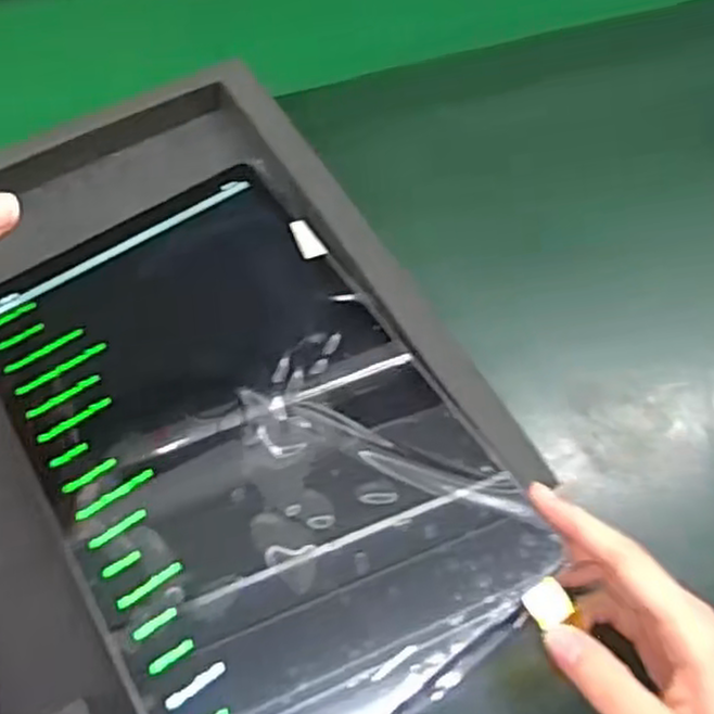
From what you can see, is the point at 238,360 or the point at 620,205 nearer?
the point at 238,360

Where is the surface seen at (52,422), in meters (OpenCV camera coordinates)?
(-0.135, 0.027, 0.351)

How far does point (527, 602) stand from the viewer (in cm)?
33.6

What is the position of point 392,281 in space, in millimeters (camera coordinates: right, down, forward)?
(18, -40, 390)

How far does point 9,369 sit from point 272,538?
14.5cm

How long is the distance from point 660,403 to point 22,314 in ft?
1.102

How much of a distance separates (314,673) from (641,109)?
430 mm

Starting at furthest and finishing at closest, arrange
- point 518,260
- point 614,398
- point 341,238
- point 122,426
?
point 518,260 > point 614,398 > point 341,238 > point 122,426

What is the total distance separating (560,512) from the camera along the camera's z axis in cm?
34.1

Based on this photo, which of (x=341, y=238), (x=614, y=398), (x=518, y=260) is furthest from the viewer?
(x=518, y=260)

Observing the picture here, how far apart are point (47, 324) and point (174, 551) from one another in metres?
0.126

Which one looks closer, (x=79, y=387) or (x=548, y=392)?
(x=79, y=387)

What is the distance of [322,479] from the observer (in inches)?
13.72

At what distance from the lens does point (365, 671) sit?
32.0cm

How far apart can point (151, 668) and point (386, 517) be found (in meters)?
0.105

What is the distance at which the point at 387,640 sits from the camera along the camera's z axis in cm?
32.4

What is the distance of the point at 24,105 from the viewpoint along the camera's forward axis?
3.456ft

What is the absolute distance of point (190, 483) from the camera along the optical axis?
1.130 ft

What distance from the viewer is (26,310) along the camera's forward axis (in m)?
0.377

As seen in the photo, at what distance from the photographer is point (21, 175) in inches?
15.26

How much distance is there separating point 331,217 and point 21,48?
0.840 m

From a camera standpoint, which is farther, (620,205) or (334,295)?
(620,205)

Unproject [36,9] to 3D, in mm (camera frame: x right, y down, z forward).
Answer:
(-442, -476, 979)
